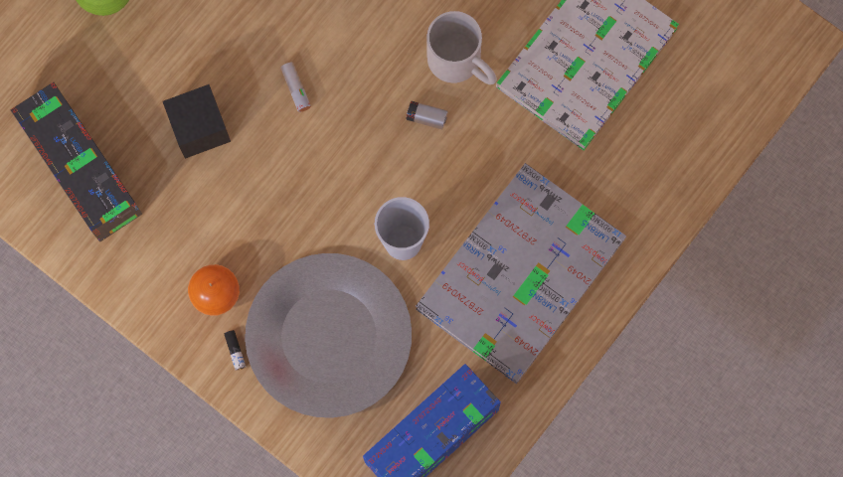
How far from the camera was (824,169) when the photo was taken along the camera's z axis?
3.368m

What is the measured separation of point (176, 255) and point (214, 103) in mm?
204

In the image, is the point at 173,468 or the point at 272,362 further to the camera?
the point at 173,468

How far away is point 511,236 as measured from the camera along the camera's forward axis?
2.524 metres

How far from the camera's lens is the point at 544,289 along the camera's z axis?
2.508 m

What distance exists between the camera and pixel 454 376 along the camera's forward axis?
2418 mm

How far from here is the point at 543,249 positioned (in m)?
2.519

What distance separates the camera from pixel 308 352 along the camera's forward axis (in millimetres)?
2514

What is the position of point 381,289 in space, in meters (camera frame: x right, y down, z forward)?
(-0.052, 0.066, 2.522)

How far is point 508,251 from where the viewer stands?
2.519m

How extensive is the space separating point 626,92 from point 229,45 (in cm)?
53.0

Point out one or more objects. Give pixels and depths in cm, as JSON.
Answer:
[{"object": "cup", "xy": [402, 227], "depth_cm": 254.8}, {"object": "plate", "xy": [328, 335], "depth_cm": 251.9}]

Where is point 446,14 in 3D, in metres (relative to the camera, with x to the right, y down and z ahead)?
(0.033, -0.288, 2.525)

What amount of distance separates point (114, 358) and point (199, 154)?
0.828 meters

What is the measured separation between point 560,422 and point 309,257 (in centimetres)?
88.5

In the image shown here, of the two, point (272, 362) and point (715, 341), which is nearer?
point (272, 362)

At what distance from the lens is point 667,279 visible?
10.924 feet
